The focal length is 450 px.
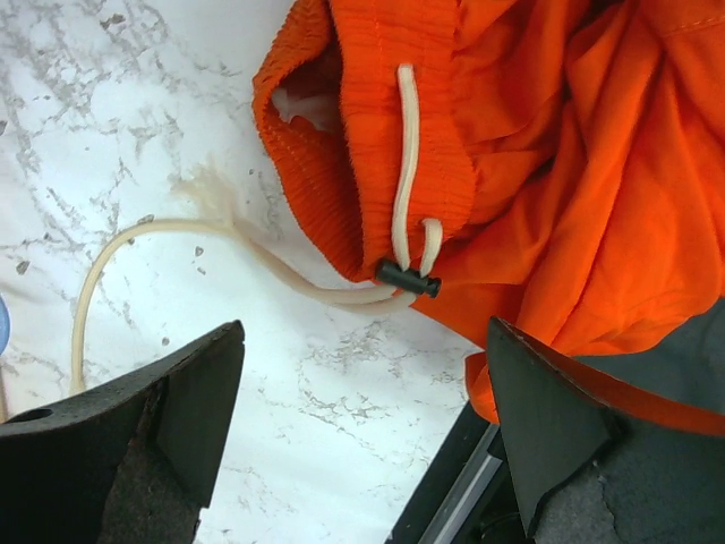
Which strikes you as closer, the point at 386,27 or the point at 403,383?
the point at 386,27

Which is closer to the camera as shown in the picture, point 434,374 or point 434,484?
point 434,374

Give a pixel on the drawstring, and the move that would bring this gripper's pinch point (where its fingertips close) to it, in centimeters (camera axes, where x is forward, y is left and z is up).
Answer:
(404,159), offset (0.0, -1.4, 5.7)

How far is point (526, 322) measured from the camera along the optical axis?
0.547 ft

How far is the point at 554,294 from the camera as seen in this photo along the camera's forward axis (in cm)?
15.8

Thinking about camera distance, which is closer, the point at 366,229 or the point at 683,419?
the point at 683,419

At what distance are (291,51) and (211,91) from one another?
0.084 m

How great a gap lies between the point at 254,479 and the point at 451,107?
0.876 ft

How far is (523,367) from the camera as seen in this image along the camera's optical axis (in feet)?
0.367

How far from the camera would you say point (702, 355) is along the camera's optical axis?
252mm

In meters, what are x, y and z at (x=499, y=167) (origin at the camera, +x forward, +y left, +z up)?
(0.167, -0.049, 0.040)

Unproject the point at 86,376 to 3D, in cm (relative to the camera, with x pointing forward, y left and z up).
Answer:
(28.3, 18.2, -6.7)

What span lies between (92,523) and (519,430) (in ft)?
0.312

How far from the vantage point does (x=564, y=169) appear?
150mm

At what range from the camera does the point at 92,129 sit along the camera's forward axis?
238 millimetres

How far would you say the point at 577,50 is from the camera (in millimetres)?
148

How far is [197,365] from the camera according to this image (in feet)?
0.356

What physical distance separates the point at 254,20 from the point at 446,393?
232 millimetres
